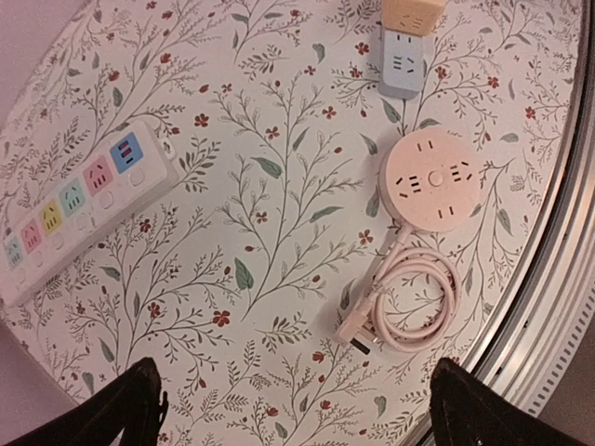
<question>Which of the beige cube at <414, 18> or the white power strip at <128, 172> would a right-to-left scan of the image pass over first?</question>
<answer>the beige cube</answer>
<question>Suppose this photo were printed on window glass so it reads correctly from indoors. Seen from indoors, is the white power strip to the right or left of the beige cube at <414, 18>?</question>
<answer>left</answer>
